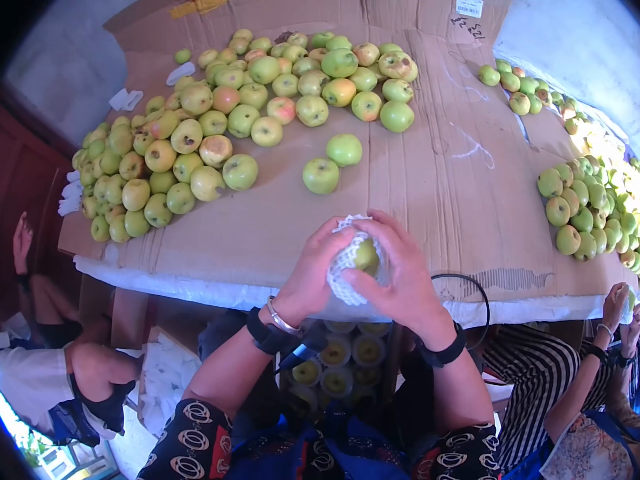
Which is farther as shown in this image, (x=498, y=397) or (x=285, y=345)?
(x=498, y=397)

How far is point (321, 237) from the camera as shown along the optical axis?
10.91 inches

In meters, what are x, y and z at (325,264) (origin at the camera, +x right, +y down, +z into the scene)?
(0.006, 0.025, 0.250)

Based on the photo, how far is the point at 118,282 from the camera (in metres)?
0.404

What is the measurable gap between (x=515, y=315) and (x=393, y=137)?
40.9 centimetres

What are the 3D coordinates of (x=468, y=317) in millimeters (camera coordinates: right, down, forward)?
(242, 126, 335)

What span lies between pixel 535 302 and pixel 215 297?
587mm

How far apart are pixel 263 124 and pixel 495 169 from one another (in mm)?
459

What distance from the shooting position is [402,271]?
0.768 feet

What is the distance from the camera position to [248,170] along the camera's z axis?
15.11 inches

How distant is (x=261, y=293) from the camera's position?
375 mm

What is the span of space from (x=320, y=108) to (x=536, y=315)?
22.50 inches

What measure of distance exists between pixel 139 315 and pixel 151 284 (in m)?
0.420

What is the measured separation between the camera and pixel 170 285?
384mm

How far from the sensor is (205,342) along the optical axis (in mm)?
322

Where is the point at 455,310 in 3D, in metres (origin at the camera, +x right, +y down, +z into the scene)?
(0.219, 0.114, 0.344)

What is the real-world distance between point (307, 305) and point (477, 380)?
240 mm

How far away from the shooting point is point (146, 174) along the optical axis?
1.259ft

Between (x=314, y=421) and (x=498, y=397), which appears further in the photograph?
(x=498, y=397)

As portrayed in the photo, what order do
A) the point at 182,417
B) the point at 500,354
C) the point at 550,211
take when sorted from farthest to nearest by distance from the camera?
the point at 500,354, the point at 550,211, the point at 182,417

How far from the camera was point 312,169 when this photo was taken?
1.205ft

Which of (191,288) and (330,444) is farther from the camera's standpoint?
(191,288)

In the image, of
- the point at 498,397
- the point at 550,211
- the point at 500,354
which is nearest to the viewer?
the point at 550,211
